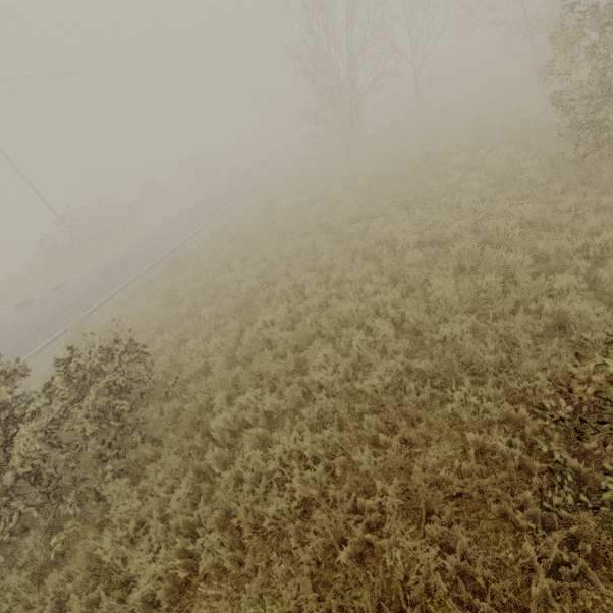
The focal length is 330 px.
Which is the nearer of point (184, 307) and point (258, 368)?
point (258, 368)

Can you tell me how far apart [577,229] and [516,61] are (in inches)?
784

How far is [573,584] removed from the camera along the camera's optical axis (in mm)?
2877

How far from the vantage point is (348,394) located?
5828 millimetres

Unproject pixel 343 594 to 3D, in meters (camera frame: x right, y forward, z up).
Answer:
(0.42, 3.68, -3.24)

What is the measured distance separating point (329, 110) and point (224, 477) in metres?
19.3

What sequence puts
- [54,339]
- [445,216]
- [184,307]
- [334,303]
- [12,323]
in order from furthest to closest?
[12,323] → [54,339] → [184,307] → [445,216] → [334,303]

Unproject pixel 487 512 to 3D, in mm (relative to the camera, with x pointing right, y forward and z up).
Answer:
(2086, 3752, -2377)

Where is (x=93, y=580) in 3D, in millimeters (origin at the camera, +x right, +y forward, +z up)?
(-3139, 4831, -4039)

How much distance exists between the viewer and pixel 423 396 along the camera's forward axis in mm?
4872

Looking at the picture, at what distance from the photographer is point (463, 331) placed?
541 centimetres

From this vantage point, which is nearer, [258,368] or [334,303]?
[258,368]

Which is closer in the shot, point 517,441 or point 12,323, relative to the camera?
point 517,441

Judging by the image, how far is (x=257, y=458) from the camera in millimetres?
5130

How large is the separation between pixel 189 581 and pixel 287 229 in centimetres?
1033

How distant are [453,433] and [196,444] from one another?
4.43 meters

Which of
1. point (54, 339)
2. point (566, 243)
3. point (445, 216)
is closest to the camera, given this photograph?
point (566, 243)

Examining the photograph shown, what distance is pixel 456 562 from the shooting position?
11.0ft

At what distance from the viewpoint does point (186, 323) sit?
8.88 m

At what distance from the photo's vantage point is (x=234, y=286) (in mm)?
10514

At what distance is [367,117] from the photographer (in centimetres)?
2595

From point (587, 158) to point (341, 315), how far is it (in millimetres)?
6892
